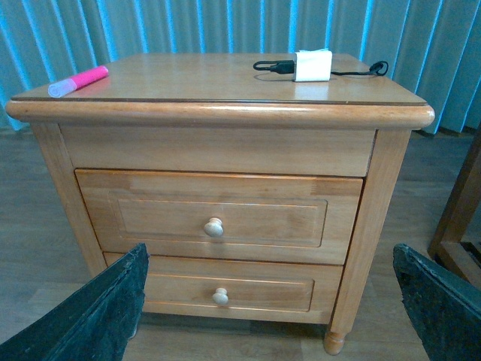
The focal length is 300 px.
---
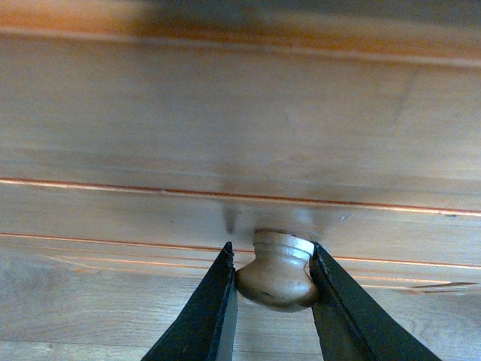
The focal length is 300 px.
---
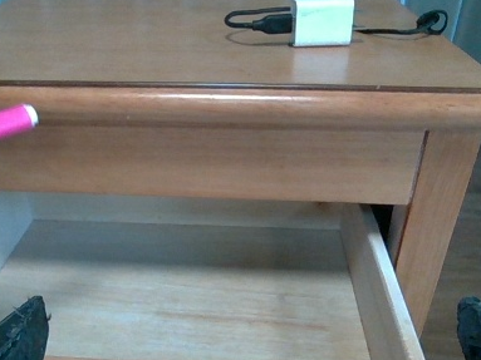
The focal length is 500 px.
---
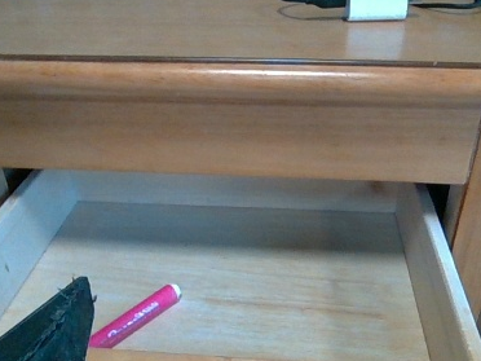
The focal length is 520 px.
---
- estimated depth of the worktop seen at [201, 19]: 422 mm
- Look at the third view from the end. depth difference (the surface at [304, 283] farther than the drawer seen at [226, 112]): 36 mm
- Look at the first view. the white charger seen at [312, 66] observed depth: 395 mm
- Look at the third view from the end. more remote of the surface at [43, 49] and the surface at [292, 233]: the surface at [292, 233]
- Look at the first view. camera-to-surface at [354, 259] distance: 433 mm
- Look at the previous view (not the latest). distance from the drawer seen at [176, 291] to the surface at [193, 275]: 27 mm
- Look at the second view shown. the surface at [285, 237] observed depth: 87 mm
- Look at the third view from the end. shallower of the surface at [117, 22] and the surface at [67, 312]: the surface at [117, 22]
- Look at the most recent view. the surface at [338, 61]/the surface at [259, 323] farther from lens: the surface at [259, 323]
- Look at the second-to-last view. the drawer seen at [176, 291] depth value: 451 mm
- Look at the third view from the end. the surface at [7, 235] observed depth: 121 mm
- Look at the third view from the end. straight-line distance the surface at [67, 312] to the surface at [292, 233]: 418 mm
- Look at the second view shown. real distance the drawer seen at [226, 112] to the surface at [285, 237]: 51 mm
